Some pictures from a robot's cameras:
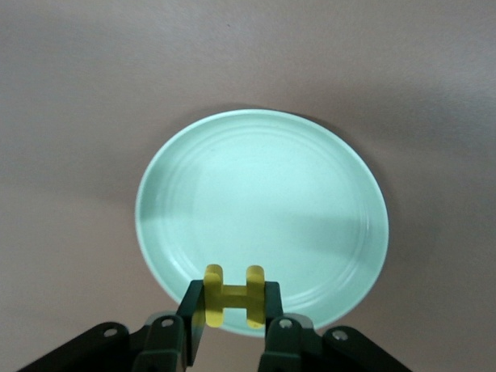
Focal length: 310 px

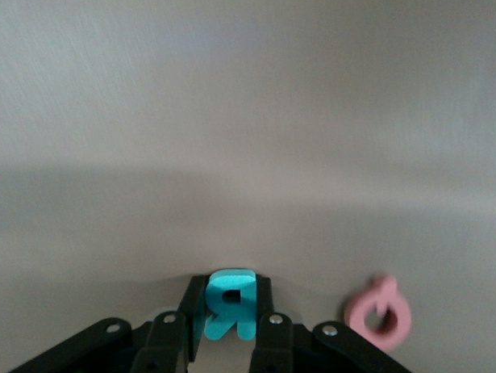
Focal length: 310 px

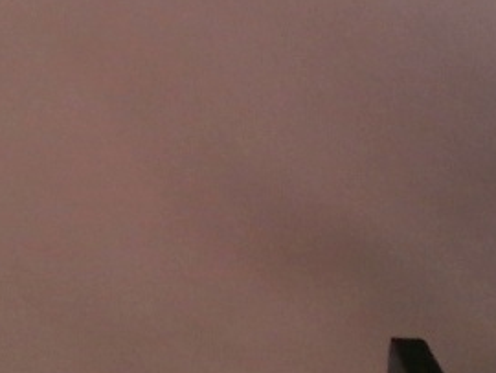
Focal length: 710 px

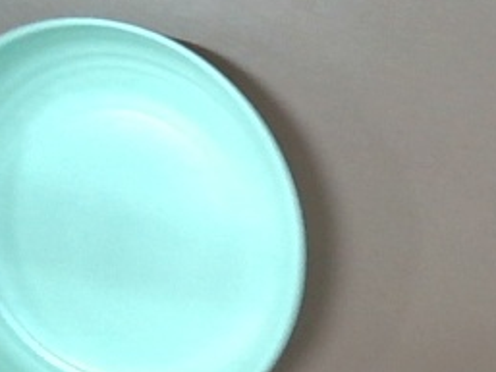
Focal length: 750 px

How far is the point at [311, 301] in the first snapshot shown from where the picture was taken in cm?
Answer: Around 27.5 centimetres.
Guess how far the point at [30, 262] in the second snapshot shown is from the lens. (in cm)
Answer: About 15.2 centimetres.
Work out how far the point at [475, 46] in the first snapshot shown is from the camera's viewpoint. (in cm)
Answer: The depth is 20.3 centimetres.
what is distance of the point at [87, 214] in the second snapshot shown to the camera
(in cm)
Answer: It's about 15.0 centimetres away.
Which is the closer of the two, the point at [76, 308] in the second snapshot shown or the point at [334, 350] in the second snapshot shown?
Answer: the point at [334, 350] in the second snapshot shown
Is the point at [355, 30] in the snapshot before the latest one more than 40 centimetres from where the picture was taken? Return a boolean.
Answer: false
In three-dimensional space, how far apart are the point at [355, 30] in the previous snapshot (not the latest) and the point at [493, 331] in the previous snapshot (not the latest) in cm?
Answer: Looks like 18.8 centimetres.
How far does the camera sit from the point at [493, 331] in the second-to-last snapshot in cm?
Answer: 38.6 centimetres from the camera.
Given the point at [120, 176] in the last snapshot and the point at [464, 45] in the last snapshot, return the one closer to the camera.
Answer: The nearer one is the point at [464, 45] in the last snapshot.
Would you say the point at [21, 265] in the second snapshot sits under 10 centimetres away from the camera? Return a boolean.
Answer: false
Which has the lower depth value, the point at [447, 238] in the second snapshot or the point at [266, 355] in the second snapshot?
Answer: The point at [266, 355] in the second snapshot is in front.
